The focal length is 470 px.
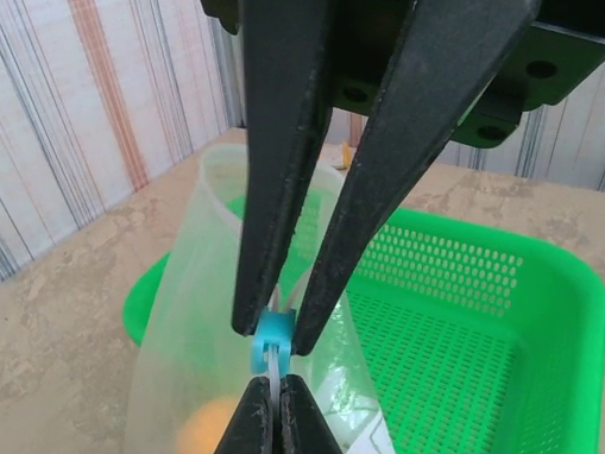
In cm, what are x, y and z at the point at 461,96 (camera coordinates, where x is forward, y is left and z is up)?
(8.5, -2.8, 2.3)

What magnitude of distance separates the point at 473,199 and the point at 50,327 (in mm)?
587

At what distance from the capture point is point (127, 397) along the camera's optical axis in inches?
17.42

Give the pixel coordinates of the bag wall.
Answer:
(190, 311)

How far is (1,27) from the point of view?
56.0 centimetres

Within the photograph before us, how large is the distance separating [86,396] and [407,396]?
1.023ft

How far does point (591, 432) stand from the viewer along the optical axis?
293 millimetres

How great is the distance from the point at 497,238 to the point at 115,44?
24.27 inches

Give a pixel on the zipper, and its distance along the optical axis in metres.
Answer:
(275, 366), 0.094 metres

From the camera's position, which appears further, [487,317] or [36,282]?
[36,282]

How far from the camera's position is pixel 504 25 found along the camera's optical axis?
0.082 m

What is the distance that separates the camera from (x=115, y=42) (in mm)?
706

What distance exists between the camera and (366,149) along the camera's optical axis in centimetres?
9.0

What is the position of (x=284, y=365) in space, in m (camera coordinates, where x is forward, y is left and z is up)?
(0.098, 0.004, -0.029)

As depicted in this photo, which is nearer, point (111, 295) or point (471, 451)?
point (471, 451)

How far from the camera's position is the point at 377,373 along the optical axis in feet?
1.457

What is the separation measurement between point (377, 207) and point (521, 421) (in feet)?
1.220

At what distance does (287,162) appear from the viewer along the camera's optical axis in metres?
0.091

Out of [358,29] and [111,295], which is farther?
[111,295]
